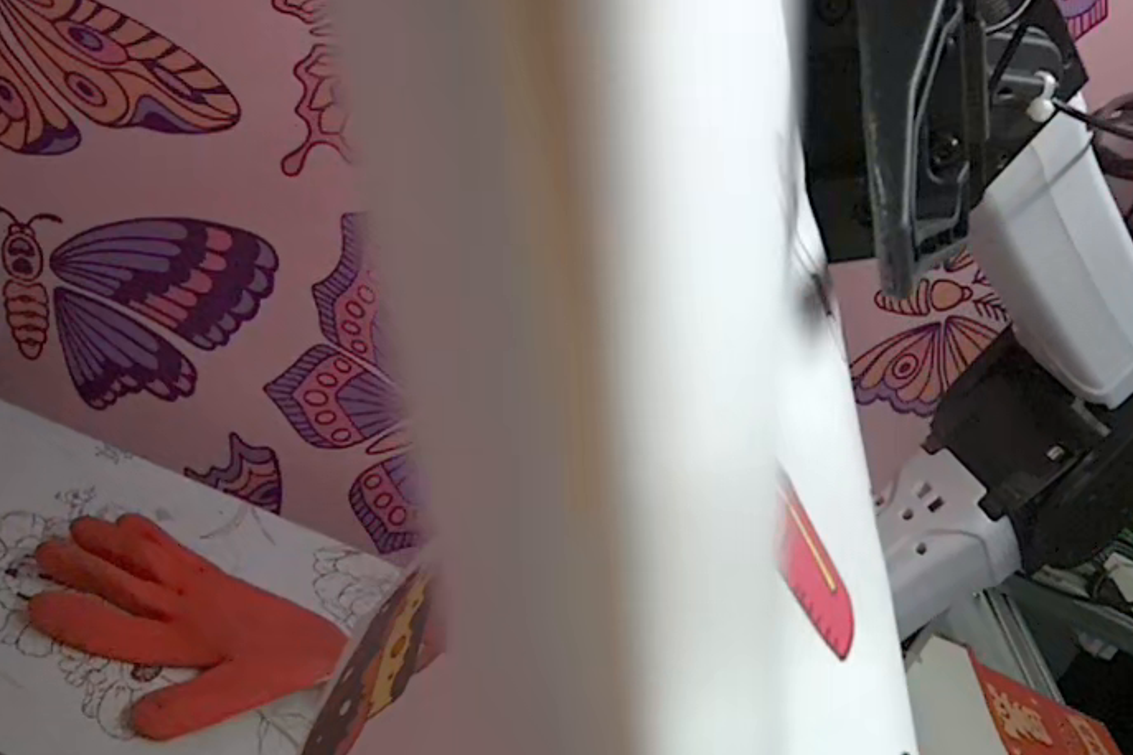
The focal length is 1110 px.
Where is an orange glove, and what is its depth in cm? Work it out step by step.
Position in the image: (142, 605)
Edge pixels: (41, 568), (273, 700)
Apparent size = √((273 - 41)² + (700 - 568)²) = 267 px
Physical size ≈ 14.4 cm
Distance = focal length × physical size / apparent size = 1110 × 14.4 / 267 = 59.9 cm
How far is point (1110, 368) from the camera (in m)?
0.486
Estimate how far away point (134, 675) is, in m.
0.592
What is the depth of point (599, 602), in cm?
6.6
